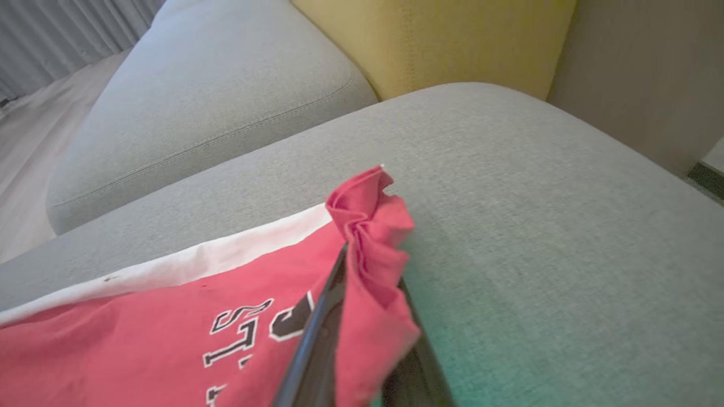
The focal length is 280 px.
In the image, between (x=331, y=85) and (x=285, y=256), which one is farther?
(x=331, y=85)

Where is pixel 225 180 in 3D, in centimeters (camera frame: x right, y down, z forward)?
(-13.0, -4.3, 26.3)

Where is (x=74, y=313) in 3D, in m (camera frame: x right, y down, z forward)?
(-0.150, 0.045, 0.139)

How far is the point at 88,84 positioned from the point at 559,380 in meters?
3.15

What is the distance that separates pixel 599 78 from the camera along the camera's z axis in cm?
42.7

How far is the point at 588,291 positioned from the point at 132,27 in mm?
3677

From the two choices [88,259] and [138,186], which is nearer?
[88,259]

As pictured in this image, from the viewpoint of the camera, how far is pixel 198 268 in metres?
0.15

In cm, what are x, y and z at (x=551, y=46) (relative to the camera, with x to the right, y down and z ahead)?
(29.6, -28.1, 42.3)

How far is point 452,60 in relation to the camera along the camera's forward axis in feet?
1.27

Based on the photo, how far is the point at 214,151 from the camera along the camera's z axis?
0.41m

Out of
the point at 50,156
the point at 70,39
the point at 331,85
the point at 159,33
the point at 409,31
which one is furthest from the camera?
the point at 70,39

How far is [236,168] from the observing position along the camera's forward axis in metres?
0.28

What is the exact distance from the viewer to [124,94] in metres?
0.51

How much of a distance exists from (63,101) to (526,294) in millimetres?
3044

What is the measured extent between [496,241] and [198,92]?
49.3 centimetres

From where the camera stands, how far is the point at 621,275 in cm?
14.2

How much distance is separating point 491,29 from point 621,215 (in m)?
0.34

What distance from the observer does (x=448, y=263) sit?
16.0 cm

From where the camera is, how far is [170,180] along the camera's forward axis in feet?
1.33

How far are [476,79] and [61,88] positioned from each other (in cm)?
335.6

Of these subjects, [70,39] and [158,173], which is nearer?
[158,173]

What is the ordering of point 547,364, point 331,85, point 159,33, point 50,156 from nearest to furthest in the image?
point 547,364, point 331,85, point 159,33, point 50,156
